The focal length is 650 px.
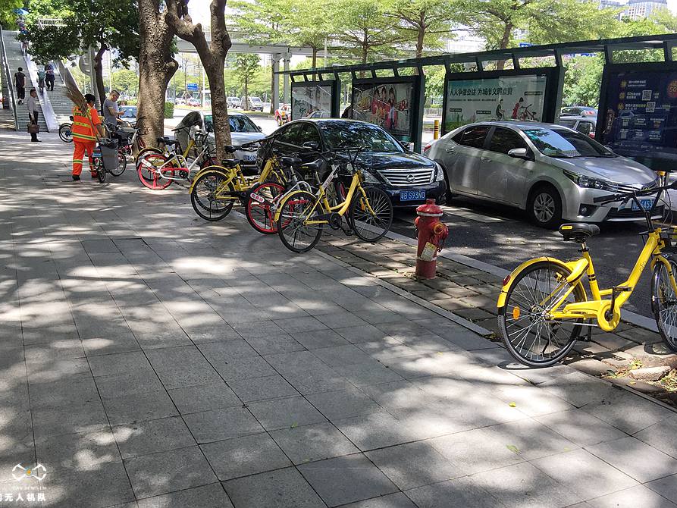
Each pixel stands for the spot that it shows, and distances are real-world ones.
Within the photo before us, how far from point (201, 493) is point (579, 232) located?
3.14 meters

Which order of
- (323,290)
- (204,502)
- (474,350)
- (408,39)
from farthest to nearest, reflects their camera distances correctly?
1. (408,39)
2. (323,290)
3. (474,350)
4. (204,502)

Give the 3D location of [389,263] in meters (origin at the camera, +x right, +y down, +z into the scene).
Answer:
(0.59, 0.11, 7.63)

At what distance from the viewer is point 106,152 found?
44.0 ft

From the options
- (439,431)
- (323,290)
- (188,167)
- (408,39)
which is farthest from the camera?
(408,39)

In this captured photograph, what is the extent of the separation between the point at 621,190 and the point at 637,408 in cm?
181

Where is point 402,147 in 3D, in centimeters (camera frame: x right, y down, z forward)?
(112, -185, 1134)

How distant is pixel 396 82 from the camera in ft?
53.1

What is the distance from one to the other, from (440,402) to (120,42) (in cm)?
2836

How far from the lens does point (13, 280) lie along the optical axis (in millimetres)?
6222

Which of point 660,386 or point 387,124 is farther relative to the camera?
point 387,124

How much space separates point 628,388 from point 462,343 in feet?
4.13

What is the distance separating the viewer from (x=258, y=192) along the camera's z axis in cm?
865

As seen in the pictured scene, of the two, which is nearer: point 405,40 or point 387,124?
point 387,124

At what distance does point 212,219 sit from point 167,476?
6752mm

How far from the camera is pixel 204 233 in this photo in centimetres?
888

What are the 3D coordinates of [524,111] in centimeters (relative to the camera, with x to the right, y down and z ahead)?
(376, -287, 1320)

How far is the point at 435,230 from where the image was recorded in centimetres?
666

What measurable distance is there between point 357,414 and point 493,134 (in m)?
8.05

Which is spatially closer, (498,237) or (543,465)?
(543,465)

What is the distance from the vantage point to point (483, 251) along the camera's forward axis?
8433 millimetres

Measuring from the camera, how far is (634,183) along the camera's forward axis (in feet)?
30.5

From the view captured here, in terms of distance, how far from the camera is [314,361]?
184 inches
